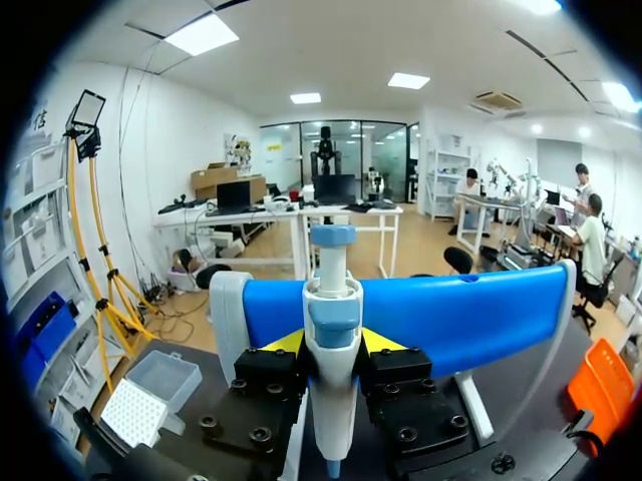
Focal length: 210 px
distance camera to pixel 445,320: 10.7 centimeters.
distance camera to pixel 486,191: 383.7 centimeters.
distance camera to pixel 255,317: 10.7 centimeters.
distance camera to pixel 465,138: 347.8 centimeters.
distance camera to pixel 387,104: 397.2 centimeters.
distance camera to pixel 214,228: 270.6 centimeters.
